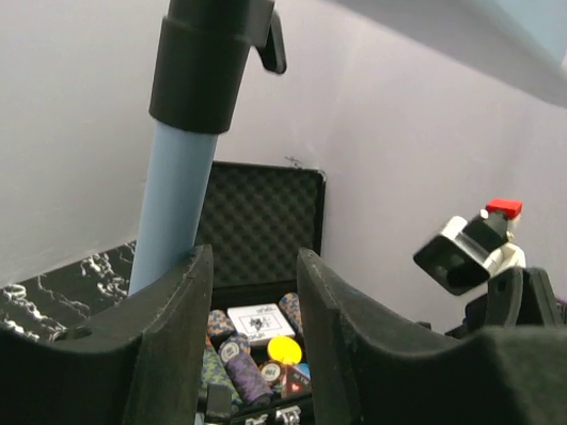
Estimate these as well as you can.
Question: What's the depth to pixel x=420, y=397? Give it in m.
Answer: ~0.046m

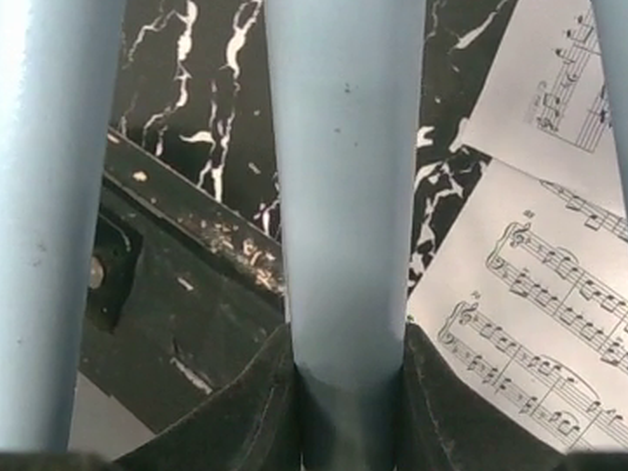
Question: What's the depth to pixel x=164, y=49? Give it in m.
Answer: ~0.359m

